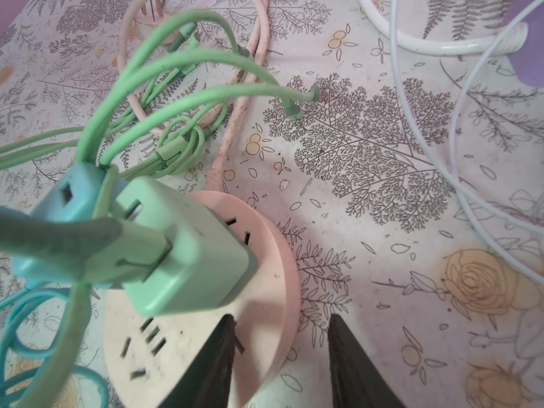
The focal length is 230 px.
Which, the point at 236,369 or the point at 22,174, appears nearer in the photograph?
the point at 236,369

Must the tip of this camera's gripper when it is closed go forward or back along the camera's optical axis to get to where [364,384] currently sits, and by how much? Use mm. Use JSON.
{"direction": "back", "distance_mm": 35}

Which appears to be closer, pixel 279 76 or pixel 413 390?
pixel 413 390

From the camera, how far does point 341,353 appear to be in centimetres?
7.4

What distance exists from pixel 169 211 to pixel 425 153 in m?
0.120

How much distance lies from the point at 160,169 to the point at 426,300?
0.181m

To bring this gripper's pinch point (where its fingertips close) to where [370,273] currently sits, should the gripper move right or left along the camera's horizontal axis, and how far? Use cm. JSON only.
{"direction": "right", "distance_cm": 4.6}

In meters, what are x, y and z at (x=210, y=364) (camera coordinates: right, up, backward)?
(-0.018, -0.045, -0.070)

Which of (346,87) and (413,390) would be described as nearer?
(413,390)

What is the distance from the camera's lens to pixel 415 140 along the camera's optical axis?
0.127 metres

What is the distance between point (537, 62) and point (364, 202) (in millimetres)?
107

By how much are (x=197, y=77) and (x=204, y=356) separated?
204 millimetres

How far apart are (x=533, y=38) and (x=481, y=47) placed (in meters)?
0.022

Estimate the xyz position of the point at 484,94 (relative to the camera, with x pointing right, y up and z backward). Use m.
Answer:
(0.119, 0.057, -0.122)

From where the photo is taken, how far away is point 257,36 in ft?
0.638

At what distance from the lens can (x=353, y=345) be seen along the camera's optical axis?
0.075m

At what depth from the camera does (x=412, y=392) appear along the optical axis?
0.097m

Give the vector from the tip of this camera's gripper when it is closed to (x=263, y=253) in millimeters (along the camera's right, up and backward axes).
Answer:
(-7, 27, -8)

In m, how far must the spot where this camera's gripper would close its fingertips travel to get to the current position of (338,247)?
0.051

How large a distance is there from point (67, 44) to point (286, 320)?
1.384ft

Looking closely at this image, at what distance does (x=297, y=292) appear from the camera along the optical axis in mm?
116

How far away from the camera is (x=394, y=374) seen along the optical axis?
0.331ft

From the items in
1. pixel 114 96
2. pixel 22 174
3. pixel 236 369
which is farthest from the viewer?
pixel 22 174

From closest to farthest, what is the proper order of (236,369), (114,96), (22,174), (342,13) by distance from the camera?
1. (114,96)
2. (236,369)
3. (342,13)
4. (22,174)

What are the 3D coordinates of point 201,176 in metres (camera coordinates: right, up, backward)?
(-0.051, 0.019, -0.170)

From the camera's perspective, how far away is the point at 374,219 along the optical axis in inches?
4.80

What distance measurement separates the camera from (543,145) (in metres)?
0.106
